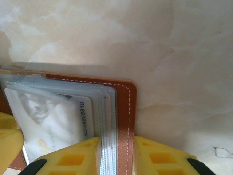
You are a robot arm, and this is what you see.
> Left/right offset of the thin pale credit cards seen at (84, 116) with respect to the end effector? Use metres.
left by 0.019 metres
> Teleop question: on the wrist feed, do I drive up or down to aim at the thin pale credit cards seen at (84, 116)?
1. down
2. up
2
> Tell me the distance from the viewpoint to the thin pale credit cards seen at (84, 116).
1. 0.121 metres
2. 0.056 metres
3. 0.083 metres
3
